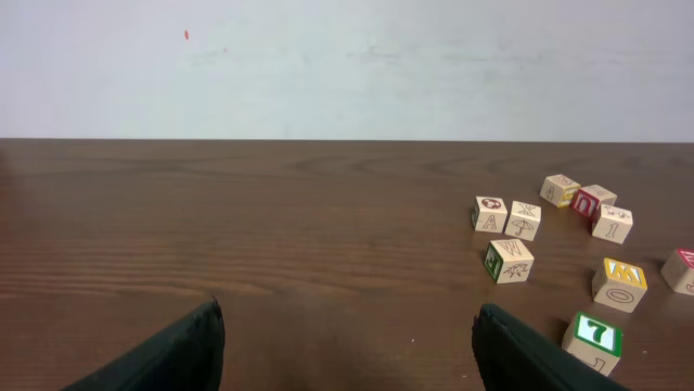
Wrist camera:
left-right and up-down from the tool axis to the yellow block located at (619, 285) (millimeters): right: 235 and down: 129
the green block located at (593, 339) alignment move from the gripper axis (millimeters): right: 175 and down: 129
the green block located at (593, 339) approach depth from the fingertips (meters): 0.108
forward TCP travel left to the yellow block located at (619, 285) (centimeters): 16.7
